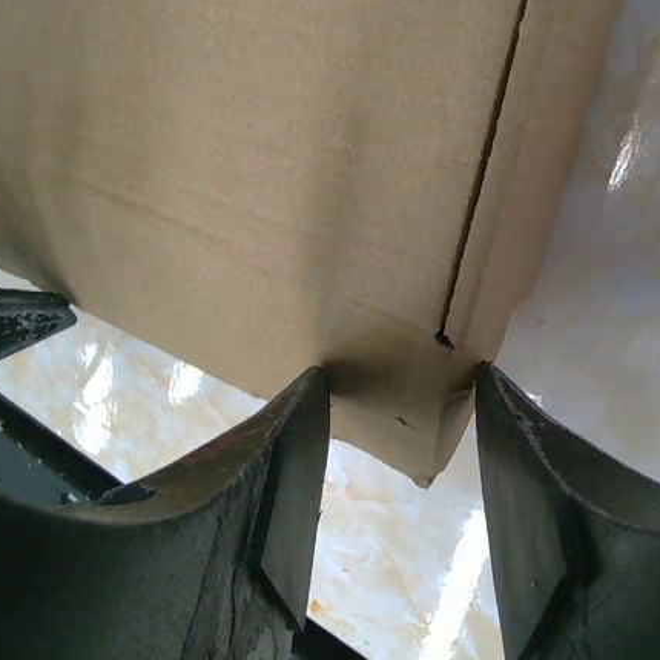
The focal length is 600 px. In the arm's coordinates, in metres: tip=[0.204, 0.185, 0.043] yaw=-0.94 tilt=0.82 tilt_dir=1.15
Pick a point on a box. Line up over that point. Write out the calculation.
Box: pixel (235, 123)
Going straight down, the gripper lands at: (403, 378)
Offset right in the image ~ -0.035 m
Offset up in the image ~ 0.061 m
Image right, in the arm's axes = (cos(yaw), sin(yaw)) = (cos(-0.94), sin(-0.94)) = (0.590, -0.808)
Image up, in the arm's axes = (-sin(yaw), cos(yaw)) = (0.808, 0.590)
Move = offset right * image right + offset up * image up = -0.035 * (0.590, -0.808) + 0.061 * (0.808, 0.590) = (0.029, 0.064) m
Target = tip + move = (0.204, 0.185) + (0.029, 0.064) = (0.233, 0.249) m
Distance to move = sqrt(0.029**2 + 0.064**2) = 0.070 m
Lined up before moving (within 0.02 m)? 0.070 >= 0.02, so no
